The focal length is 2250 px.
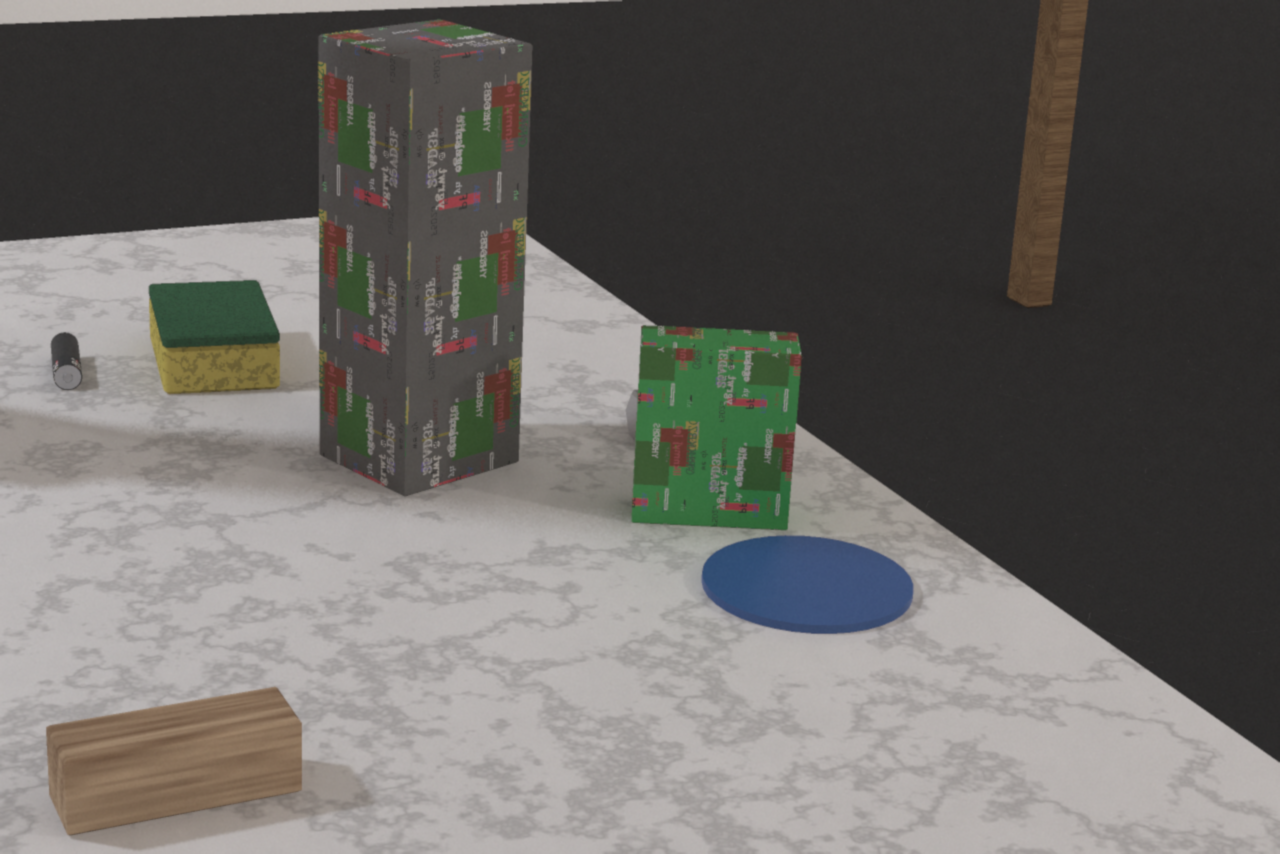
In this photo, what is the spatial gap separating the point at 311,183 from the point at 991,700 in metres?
3.227

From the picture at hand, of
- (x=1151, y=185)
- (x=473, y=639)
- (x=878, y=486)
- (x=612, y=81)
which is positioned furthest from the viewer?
(x=612, y=81)

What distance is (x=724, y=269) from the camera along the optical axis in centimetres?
361.3

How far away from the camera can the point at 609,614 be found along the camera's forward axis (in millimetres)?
927

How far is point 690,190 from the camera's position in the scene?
4.057m

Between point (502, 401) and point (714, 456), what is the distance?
11.4cm

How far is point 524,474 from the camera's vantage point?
1064 millimetres

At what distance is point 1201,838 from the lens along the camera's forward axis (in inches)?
30.89

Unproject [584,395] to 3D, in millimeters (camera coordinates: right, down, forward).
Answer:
(-29, -16, 1168)

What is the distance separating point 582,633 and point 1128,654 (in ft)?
5.182

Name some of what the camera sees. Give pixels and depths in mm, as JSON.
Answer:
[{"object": "battery", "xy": [66, 361], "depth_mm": 1135}, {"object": "coaster", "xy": [807, 584], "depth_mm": 955}]

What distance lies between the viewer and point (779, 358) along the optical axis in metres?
0.987

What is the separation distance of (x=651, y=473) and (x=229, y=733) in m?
0.296

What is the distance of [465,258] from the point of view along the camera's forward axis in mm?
1014

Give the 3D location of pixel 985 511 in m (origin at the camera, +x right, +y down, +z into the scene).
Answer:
(0.419, 0.103, 2.731)

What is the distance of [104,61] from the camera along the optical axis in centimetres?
480.4

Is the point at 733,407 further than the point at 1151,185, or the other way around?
the point at 1151,185

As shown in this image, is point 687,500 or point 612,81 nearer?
point 687,500
